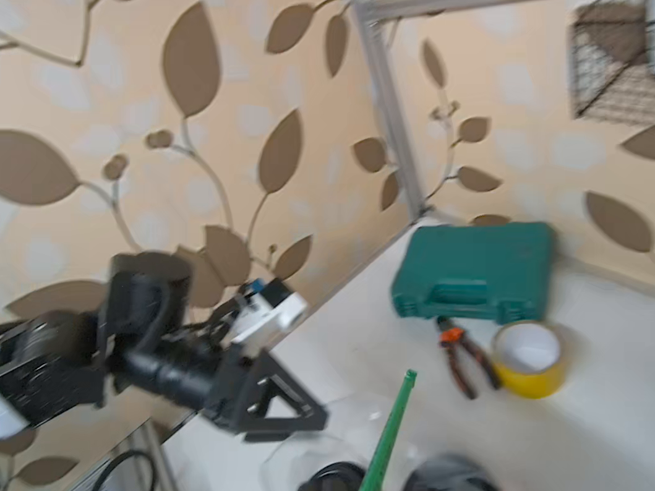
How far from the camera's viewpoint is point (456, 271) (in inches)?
27.95

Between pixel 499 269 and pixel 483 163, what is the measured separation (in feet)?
0.661

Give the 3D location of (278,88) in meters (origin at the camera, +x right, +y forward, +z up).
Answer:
(-0.089, 0.753, 0.258)

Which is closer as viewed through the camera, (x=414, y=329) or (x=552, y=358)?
(x=552, y=358)

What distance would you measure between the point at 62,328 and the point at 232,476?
41.1 cm

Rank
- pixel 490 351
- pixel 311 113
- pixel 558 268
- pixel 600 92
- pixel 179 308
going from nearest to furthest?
pixel 179 308
pixel 600 92
pixel 490 351
pixel 558 268
pixel 311 113

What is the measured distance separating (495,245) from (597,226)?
0.484 ft

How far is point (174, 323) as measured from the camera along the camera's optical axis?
363mm

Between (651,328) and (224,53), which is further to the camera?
(224,53)

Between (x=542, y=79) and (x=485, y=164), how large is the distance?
0.190 metres

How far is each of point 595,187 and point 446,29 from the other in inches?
12.61

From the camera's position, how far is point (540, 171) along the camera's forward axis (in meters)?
0.687

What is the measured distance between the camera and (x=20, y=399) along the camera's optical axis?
32.1 cm

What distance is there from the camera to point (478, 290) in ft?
2.227

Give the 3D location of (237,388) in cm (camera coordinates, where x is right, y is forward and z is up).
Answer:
(-7.7, 34.7, -11.4)

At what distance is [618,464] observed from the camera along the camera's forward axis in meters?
0.468

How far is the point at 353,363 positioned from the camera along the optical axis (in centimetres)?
71.8

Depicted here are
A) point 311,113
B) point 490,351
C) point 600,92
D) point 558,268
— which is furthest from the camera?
point 311,113

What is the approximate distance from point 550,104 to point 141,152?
0.611 meters

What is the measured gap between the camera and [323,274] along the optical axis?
0.933m

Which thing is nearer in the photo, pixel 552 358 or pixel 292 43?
pixel 552 358

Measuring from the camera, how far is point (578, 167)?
62.9 centimetres

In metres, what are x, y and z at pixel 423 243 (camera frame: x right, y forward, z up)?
(0.182, 0.798, 0.002)
